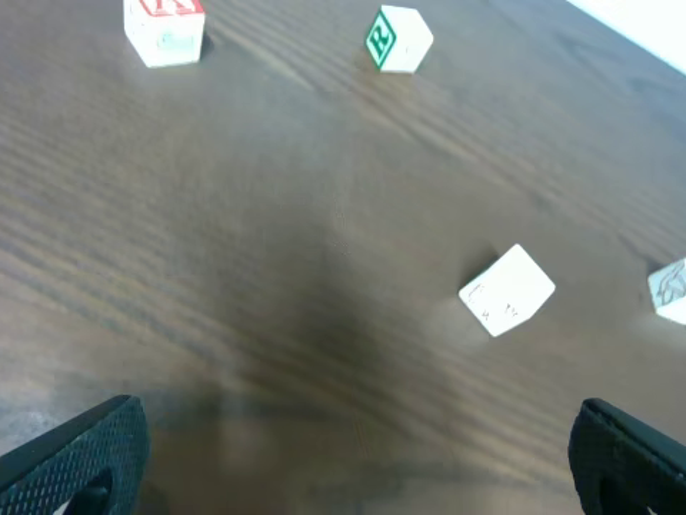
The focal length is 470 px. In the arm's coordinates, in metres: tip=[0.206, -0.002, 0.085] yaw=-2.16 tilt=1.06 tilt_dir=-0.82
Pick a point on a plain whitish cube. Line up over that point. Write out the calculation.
Plain whitish cube: pixel (509, 291)
Spot straight below the gripper: (249, 475)
Gap right in the picture ≈ 0.112 m
Gap up in the picture ≈ 0.088 m
Picture right, in the arm's axes = (cos(yaw), sin(yaw)) = (cos(-2.16), sin(-2.16)) = (-0.556, -0.831)
Picture up, in the arm's axes = (-sin(yaw), cos(yaw)) = (0.831, -0.556)
Move = gap right × picture right + gap up × picture up = 0.112 × (-0.556, -0.831) + 0.088 × (0.831, -0.556) = (0.011, -0.142) m
New position = tip + move = (0.206, -0.002) + (0.011, -0.142) = (0.217, -0.144) m
Distance to move = √(0.011² + (-0.142)²) = 0.142 m
Lined up before the move (within 0.02 m)? 0.142 ≥ 0.02, so no
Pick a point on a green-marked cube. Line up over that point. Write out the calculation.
Green-marked cube: pixel (398, 40)
Spot straight below the gripper: (249, 475)
Gap right in the picture ≈ 0.057 m
Gap up in the picture ≈ 0.259 m
Picture right, in the arm's axes = (cos(yaw), sin(yaw)) = (cos(-2.16), sin(-2.16)) = (-0.556, -0.831)
Picture up, in the arm's axes = (-sin(yaw), cos(yaw)) = (0.831, -0.556)
Move = gap right × picture right + gap up × picture up = 0.057 × (-0.556, -0.831) + 0.259 × (0.831, -0.556) = (0.184, -0.191) m
New position = tip + move = (0.206, -0.002) + (0.184, -0.191) = (0.390, -0.193) m
Distance to move = √(0.184² + (-0.191)²) = 0.265 m
Lined up before the move (within 0.02 m)? 0.265 ≥ 0.02, so no
